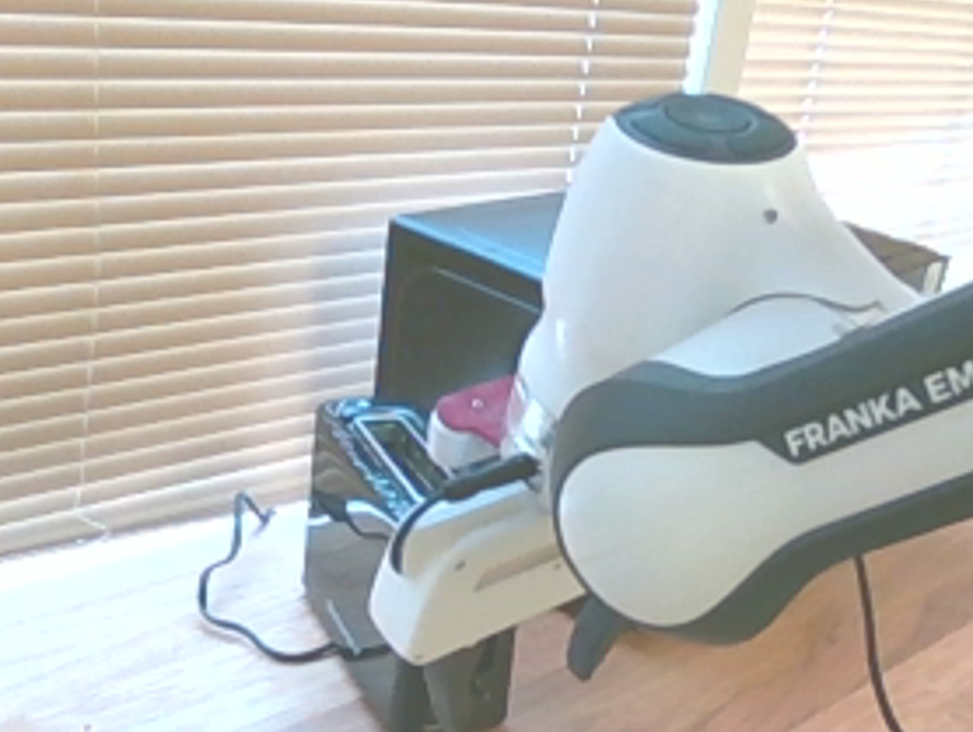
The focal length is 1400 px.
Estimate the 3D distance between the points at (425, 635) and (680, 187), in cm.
23.0
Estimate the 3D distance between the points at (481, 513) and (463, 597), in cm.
4.1
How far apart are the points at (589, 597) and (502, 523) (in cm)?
15.6
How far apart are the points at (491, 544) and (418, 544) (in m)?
0.031
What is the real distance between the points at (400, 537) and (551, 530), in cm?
7.2
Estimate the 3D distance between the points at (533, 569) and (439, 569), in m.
0.060
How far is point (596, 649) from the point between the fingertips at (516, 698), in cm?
5.0
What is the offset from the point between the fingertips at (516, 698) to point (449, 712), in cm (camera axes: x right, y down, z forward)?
-3.0, 0.0, -4.9
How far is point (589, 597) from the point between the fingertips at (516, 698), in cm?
6.8
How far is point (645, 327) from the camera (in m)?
0.532
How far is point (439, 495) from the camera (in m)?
0.574
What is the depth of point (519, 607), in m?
0.646
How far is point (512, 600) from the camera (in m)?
0.638
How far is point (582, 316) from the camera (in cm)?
54.1
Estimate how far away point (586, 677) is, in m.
0.765
